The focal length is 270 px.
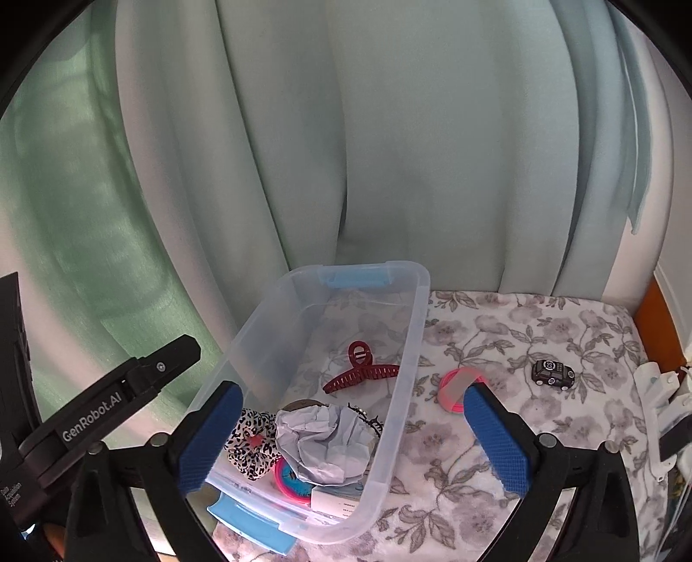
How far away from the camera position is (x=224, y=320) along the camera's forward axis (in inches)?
13.26

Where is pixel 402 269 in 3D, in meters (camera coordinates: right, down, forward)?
(0.061, -0.042, 0.307)

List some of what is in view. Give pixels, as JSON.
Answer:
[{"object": "clear bin", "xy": [402, 389]}]

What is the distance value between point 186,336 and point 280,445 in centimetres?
14.9

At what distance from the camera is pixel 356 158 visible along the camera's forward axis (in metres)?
0.321

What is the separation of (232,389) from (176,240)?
0.246 m

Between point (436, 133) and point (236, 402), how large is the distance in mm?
337

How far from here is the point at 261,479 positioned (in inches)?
9.84

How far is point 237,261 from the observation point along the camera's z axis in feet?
1.179

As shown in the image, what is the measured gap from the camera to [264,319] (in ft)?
1.077

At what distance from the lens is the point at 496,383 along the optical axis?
32.0 cm

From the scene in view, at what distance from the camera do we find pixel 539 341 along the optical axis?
0.340 m

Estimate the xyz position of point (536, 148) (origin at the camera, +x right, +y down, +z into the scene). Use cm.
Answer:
(22.6, -18.9, 22.1)

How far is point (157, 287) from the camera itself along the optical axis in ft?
0.989

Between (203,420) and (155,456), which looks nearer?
(155,456)

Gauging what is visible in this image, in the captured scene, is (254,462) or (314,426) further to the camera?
(254,462)

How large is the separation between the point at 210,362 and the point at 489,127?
1.787ft

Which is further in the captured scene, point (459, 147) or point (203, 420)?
point (459, 147)
